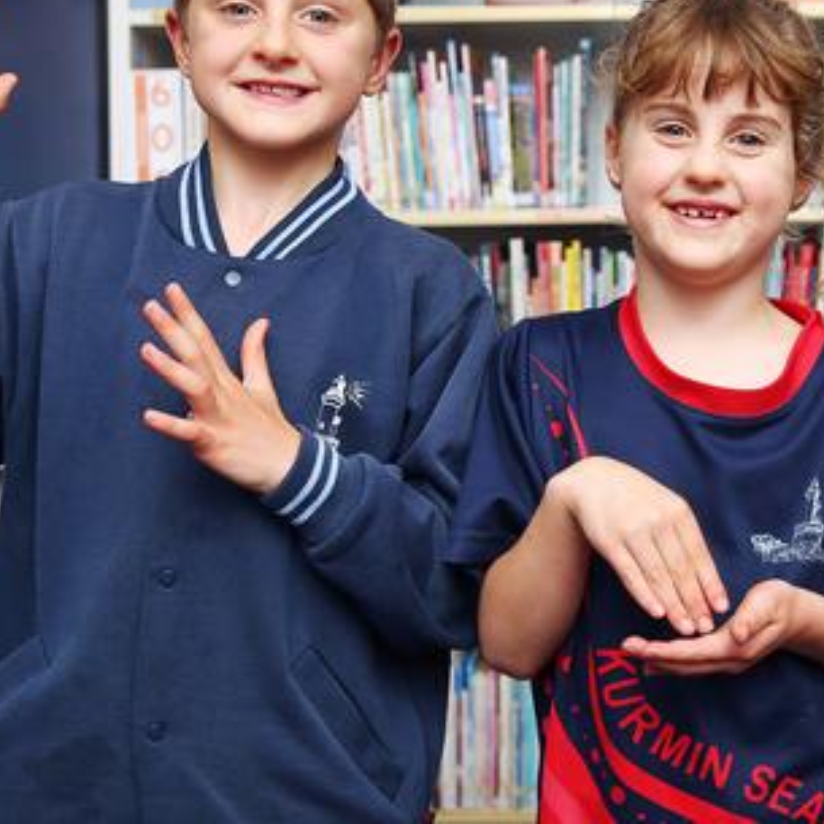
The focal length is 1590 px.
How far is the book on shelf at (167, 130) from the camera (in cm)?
264.5
